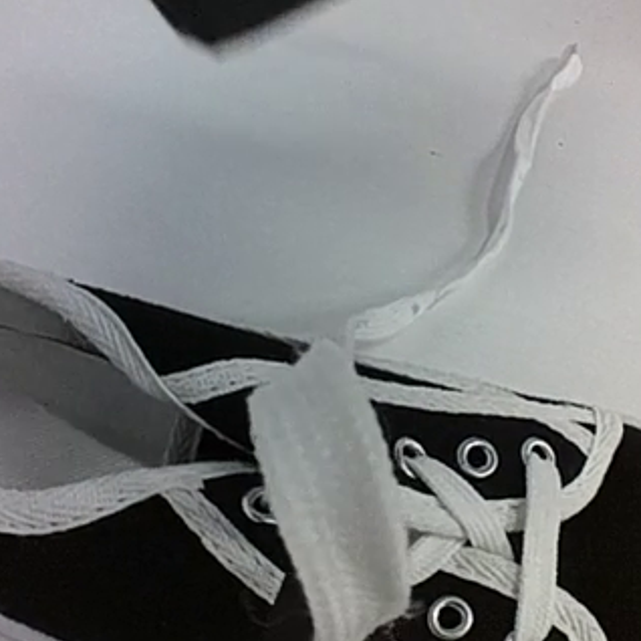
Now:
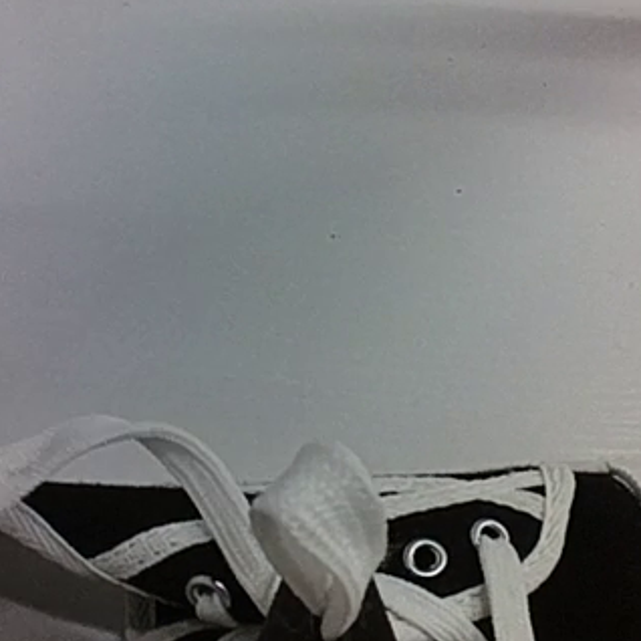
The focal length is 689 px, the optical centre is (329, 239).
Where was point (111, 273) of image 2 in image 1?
[210, 133]
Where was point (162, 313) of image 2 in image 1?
[253, 182]
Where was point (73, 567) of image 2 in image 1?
[141, 381]
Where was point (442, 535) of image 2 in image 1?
[497, 441]
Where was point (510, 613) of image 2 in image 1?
[542, 533]
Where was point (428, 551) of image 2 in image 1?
[481, 452]
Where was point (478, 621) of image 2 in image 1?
[510, 533]
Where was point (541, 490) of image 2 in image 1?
[592, 428]
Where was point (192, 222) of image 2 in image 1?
[299, 105]
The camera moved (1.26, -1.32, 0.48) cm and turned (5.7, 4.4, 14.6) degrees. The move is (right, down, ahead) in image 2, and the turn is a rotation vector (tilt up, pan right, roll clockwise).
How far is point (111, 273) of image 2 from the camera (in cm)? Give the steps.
Match in image 1: (210, 133)
Lens distortion: too large to triangulate
Depth: about 26.4 cm
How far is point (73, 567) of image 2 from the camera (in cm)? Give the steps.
Match in image 1: (141, 381)
Lens distortion: too large to triangulate
Depth: about 10.9 cm
